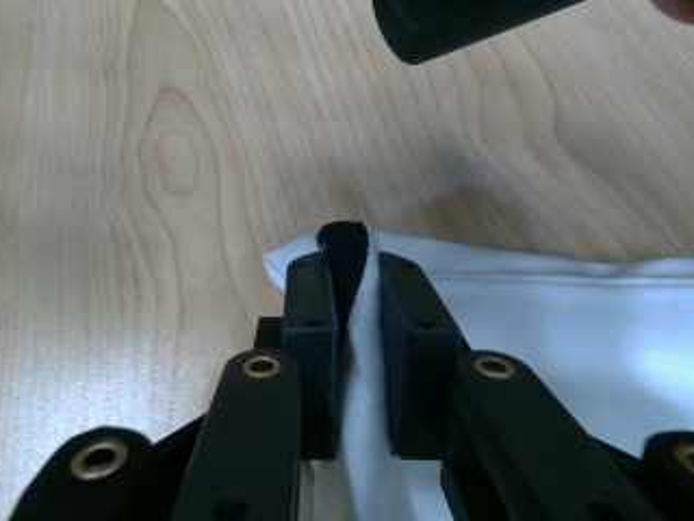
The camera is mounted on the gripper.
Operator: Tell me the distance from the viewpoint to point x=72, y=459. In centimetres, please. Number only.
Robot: 5.1
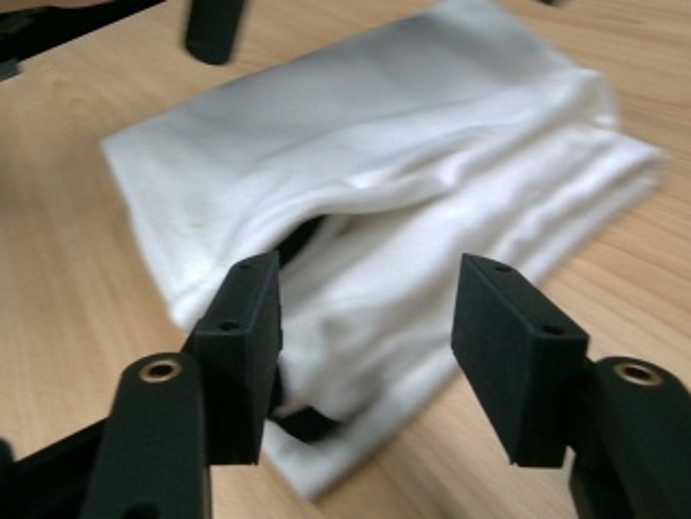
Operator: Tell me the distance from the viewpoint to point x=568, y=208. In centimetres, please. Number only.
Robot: 17.8
